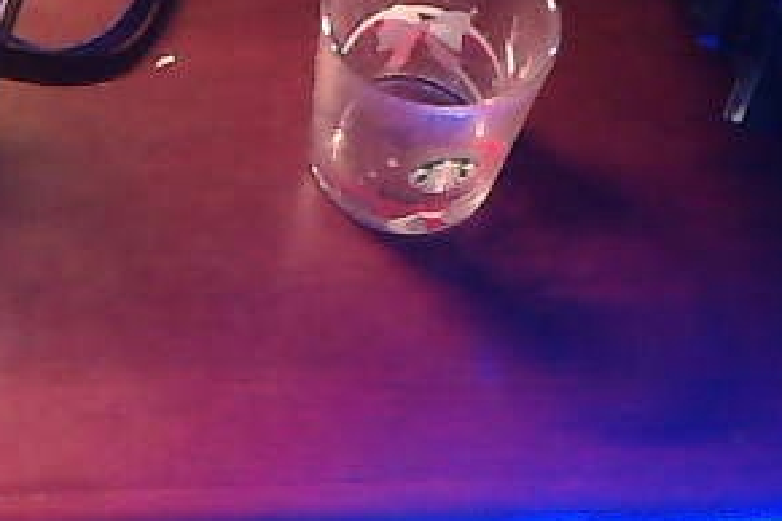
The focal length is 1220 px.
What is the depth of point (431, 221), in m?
0.45
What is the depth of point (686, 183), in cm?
47.8
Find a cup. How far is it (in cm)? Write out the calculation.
Location: (439, 22)
Edge pixels: (314, 68), (539, 90)
Span in the image = sqrt((539 - 314)**2 + (90 - 68)**2) = 226 px
Real span ~ 7.4 cm
Depth = focal length * real span / span in the image = 1220 * 7.4 / 226 = 39.9 cm
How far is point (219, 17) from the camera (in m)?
0.51
